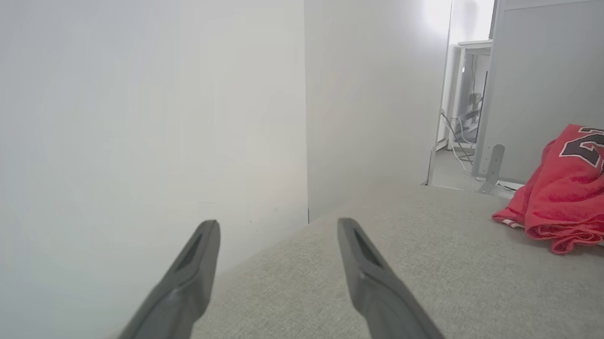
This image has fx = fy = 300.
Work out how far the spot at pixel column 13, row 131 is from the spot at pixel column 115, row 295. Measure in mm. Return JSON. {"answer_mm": 227}
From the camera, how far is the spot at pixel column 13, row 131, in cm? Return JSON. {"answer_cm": 26.6}
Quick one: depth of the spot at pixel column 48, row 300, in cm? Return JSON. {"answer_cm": 30.4}
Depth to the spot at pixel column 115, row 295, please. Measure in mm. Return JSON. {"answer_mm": 361}
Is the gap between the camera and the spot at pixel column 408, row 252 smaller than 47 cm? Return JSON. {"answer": true}
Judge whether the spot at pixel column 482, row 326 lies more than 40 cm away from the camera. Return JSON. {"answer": false}
